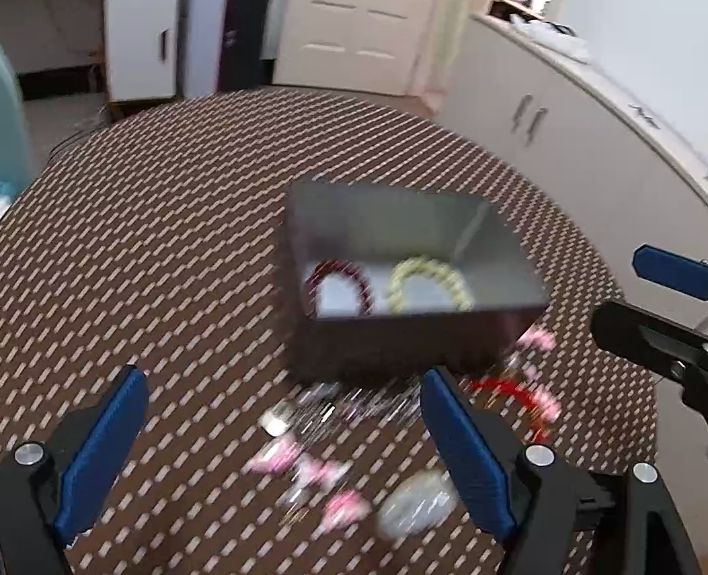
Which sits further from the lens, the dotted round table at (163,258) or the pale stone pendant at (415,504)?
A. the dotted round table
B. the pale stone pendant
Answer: A.
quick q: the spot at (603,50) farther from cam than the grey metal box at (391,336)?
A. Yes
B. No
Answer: A.
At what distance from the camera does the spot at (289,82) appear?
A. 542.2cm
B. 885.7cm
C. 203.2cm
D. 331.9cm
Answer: C.
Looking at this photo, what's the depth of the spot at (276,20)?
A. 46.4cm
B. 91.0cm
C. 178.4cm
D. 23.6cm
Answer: C.
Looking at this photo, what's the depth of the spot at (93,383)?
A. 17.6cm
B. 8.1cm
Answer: A.
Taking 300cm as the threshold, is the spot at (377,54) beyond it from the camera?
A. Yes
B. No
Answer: B.
